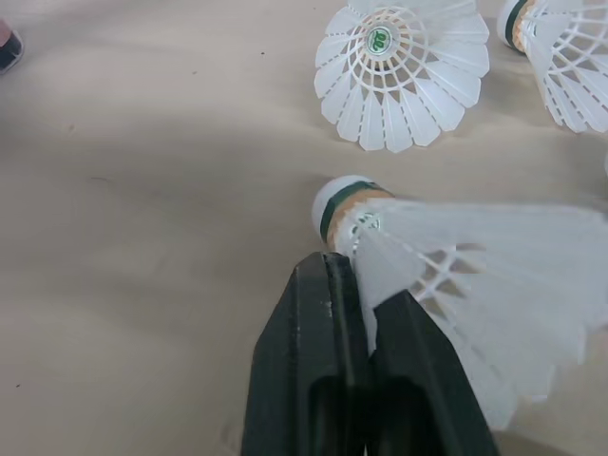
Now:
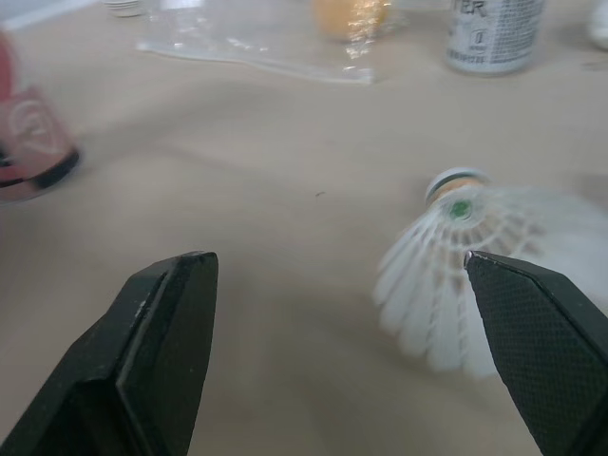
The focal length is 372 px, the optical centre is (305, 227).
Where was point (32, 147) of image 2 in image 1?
out of view
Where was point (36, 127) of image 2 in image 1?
out of view
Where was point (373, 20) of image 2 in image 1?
out of view
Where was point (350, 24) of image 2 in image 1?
out of view
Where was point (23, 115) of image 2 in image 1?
out of view
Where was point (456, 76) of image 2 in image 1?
out of view
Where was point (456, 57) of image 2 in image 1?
out of view
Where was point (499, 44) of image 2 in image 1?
out of view
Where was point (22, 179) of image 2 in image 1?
out of view
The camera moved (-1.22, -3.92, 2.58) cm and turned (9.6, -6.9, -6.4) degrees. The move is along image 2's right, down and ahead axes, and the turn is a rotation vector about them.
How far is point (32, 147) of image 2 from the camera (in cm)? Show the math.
Same point in image 1: out of view, so can't triangulate
Depth by eye ~ 21.7 cm
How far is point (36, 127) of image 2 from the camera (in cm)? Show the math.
Same point in image 1: out of view, so can't triangulate
Depth by eye ~ 21.5 cm
